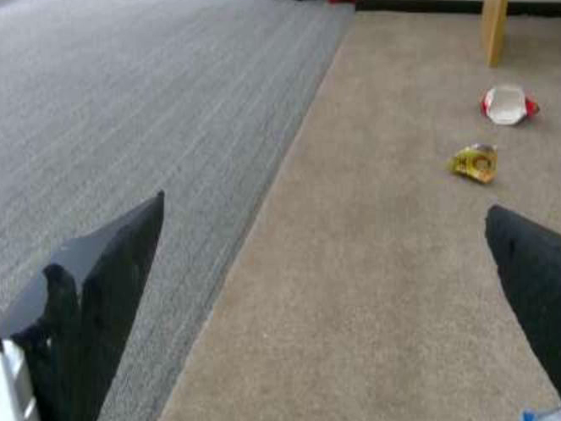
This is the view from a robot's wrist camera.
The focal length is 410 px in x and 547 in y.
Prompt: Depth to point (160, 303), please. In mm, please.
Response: ~698 mm

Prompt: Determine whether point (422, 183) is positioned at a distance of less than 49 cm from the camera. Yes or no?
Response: no

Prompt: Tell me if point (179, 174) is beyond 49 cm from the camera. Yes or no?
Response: yes

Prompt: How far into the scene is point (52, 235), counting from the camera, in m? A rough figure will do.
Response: ~0.85 m

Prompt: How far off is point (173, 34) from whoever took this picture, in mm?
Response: ~1907 mm

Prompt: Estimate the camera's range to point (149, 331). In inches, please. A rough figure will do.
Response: ~26 in

